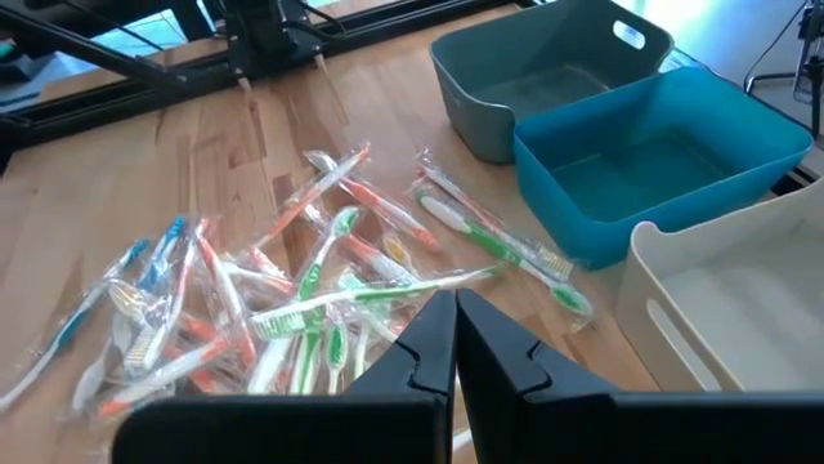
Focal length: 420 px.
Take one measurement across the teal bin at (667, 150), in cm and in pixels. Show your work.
Real size ≈ 19.2 cm
Edges: (531, 208), (766, 106)
Size in pixels = √((766 - 531)² + (208 - 106)²) = 256 px
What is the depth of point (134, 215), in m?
0.428
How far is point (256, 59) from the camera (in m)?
0.558
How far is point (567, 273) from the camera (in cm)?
31.2
